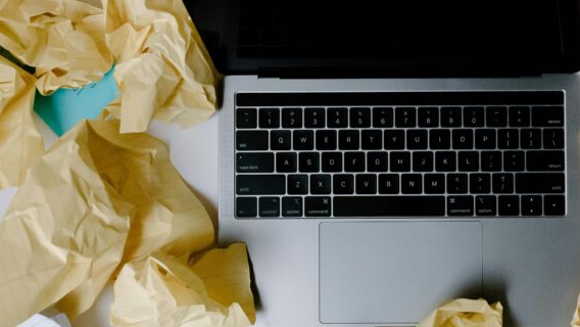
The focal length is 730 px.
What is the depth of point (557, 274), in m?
0.604
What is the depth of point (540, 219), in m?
0.604
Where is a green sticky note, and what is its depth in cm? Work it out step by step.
Location: (76, 103)
Opposite edges: (41, 118), (117, 87)
Span in pixels = √((117 - 41)² + (118 - 87)²) = 82 px
Physical span ≈ 7.0 cm
Depth = focal length · physical span / span in pixels = 730 · 7.0 / 82 = 62.3 cm
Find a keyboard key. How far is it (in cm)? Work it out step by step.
Location: (389, 205)
Opposite edges: (334, 206), (444, 205)
Span in pixels = √((444 - 334)² + (206 - 205)²) = 110 px
Physical span ≈ 9.2 cm
Depth = focal length · physical span / span in pixels = 730 · 9.2 / 110 = 61.1 cm
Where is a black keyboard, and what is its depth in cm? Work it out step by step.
Location: (399, 153)
Opposite edges: (237, 156), (562, 153)
Span in pixels = √((562 - 237)² + (156 - 153)²) = 325 px
Physical span ≈ 27.0 cm
Depth = focal length · physical span / span in pixels = 730 · 27.0 / 325 = 60.6 cm
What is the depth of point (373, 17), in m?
0.527
